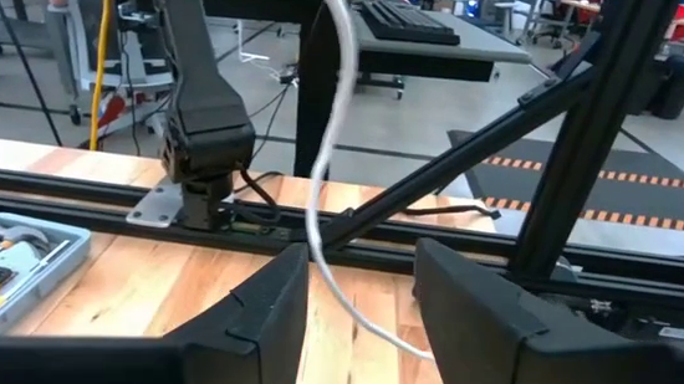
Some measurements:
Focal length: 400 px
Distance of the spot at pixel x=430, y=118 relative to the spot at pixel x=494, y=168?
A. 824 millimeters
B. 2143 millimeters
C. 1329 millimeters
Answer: A.
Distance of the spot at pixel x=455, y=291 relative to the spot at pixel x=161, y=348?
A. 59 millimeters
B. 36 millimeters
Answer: A.
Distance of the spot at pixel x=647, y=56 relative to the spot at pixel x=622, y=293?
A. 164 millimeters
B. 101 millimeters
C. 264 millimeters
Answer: C.
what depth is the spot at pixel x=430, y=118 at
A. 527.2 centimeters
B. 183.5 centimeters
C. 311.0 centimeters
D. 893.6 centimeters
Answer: C.
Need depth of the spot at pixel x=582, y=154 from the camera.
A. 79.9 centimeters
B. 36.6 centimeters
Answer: B.
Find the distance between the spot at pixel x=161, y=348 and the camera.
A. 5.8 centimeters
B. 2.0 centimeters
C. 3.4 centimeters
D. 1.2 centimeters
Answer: C.
